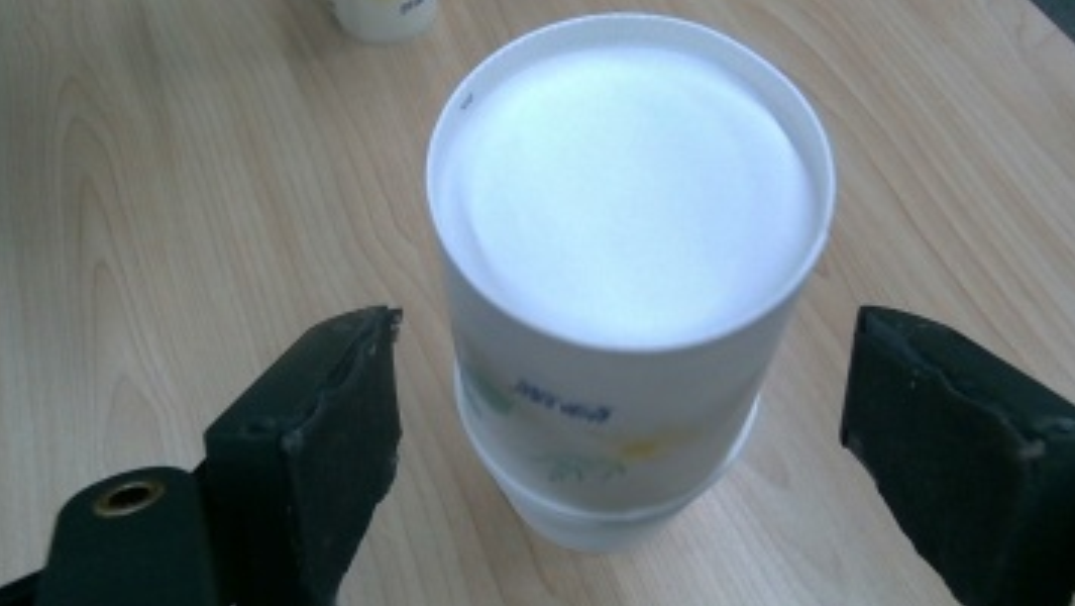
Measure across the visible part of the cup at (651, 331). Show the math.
True span ≈ 10.3 cm
Opposite edges: (607, 17), (676, 509)
Span in the image = √((676 − 607)² + (509 − 17)²) = 497 px
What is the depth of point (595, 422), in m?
0.11
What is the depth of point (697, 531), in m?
0.24
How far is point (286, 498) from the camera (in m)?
0.07
